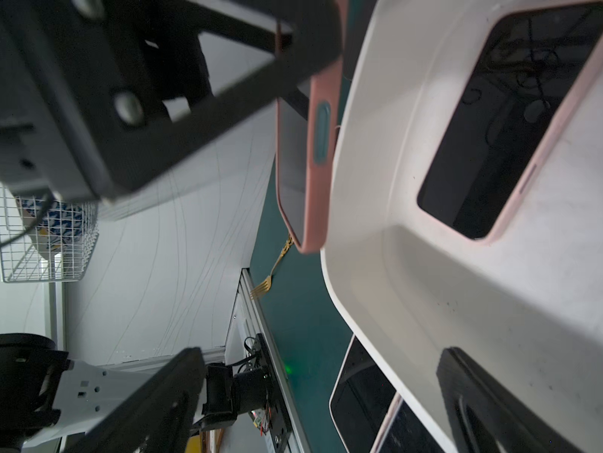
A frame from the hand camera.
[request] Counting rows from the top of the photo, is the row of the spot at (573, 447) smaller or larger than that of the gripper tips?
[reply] The row number is larger for the spot at (573, 447).
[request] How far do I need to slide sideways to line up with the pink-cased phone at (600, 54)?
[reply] Around 16.2 centimetres to the right.
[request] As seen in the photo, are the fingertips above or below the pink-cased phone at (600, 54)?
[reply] In the photo, the fingertips are below the pink-cased phone at (600, 54).
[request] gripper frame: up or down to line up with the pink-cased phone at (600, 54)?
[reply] It's up in the gripper's frame.
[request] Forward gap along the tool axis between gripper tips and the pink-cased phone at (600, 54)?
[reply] The pink-cased phone at (600, 54) is 10.8 centimetres ahead.
